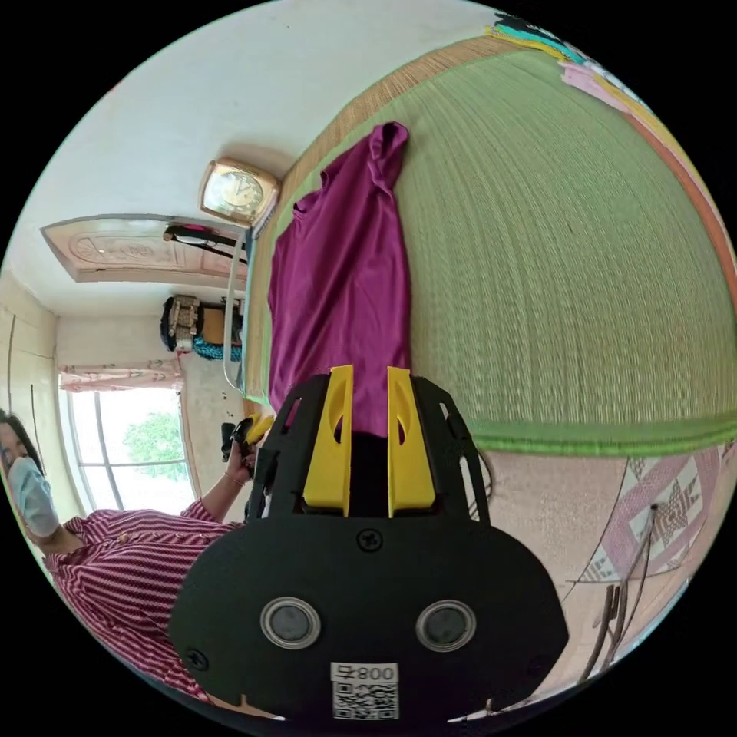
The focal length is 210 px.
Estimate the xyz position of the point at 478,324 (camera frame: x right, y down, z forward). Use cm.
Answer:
(11.2, -5.2, 20.2)

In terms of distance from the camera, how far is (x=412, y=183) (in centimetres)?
25.3

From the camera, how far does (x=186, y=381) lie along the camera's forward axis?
7.246 feet

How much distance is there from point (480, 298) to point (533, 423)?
0.136 meters

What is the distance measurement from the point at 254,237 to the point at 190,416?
2.592 meters

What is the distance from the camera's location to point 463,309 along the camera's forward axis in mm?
214

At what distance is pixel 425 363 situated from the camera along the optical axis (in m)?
0.249

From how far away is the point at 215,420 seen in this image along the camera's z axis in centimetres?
248.2

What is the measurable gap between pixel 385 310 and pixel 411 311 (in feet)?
0.136

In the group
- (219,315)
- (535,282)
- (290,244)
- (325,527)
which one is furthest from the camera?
(219,315)

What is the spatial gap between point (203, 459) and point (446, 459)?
11.414 feet

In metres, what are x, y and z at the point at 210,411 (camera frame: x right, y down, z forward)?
(-2.210, 0.498, 2.438)

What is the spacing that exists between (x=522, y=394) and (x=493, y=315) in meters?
0.082

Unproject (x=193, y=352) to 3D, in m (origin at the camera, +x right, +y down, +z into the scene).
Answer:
(-2.369, -0.293, 2.255)

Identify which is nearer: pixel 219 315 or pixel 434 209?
pixel 434 209

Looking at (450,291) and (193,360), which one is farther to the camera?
(193,360)

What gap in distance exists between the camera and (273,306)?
0.639 m

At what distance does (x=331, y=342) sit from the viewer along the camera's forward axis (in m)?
0.385

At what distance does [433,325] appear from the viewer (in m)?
0.242

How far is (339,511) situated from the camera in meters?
0.059

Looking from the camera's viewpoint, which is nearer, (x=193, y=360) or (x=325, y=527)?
(x=325, y=527)

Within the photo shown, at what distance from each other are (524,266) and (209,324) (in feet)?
8.628

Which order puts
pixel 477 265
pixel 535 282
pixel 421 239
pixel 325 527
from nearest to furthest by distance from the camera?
pixel 325 527, pixel 535 282, pixel 477 265, pixel 421 239
